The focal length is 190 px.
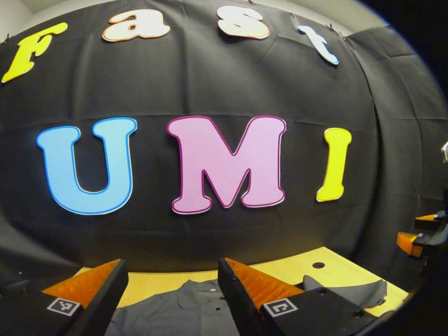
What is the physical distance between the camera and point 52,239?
1.405 feet

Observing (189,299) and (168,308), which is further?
(189,299)

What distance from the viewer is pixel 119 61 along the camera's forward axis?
42.6cm

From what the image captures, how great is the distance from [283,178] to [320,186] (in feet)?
0.551

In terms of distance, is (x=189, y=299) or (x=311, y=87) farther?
(x=311, y=87)

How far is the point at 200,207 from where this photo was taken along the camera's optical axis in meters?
0.533

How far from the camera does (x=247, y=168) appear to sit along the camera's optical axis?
544 millimetres

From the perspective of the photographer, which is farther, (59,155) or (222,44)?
(222,44)

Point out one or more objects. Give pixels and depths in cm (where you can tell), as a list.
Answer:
- garment (175, 333)
- black cloth wall (175, 77): 47.5 cm

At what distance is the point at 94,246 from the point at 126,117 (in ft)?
1.653

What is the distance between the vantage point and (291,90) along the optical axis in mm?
549

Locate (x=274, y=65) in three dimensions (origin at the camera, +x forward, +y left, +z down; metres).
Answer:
(0.531, -0.189, -0.377)

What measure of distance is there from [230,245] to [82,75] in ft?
2.579

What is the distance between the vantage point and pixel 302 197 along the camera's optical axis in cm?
60.8

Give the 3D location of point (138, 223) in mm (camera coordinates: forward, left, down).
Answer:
(500, 246, 189)

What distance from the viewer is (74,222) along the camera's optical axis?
0.438m

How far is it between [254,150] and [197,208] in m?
0.250

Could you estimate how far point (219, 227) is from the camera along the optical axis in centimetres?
56.6
